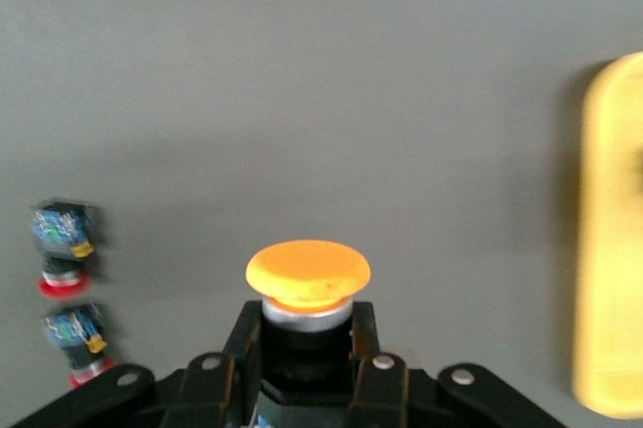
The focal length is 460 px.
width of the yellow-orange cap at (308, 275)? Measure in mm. 38 mm
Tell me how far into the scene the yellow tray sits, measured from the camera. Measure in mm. 420 mm
